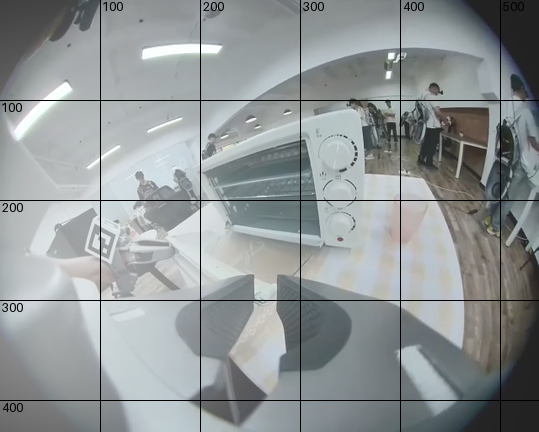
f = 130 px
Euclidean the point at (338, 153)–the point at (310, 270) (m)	0.23
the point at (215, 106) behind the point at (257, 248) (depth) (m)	3.04
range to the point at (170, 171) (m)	4.24
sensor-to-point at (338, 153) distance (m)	0.14
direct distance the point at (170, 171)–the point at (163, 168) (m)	0.31
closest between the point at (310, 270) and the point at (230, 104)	point at (310, 270)
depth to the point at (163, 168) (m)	4.05
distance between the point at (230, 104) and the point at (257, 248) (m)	4.49
